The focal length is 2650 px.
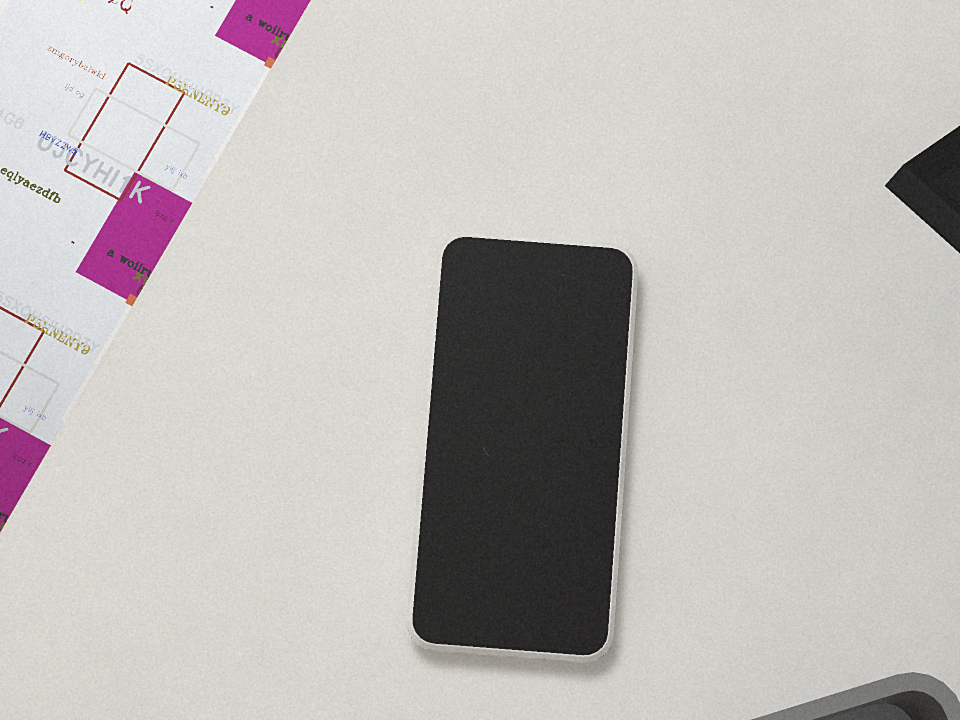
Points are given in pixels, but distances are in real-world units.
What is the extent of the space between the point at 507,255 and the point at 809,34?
0.446 ft

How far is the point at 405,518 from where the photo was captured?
90.5 centimetres

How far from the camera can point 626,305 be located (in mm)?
911

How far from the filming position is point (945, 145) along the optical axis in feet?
2.526

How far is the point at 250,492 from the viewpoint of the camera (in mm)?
907

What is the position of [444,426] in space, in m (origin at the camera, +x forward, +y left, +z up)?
(0.903, 0.012, -0.023)

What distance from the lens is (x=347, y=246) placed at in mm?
924

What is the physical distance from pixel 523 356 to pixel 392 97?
0.347 feet

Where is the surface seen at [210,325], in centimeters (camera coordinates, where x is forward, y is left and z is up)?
(91.8, 9.4, 1.2)

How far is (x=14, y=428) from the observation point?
158.5 centimetres

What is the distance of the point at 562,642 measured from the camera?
0.889 meters

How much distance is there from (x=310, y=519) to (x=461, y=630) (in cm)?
6.5

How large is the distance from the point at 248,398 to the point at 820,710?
0.226m

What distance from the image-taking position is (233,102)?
1625 millimetres

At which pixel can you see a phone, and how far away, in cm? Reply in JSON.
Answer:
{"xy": [523, 448], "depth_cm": 90.2}
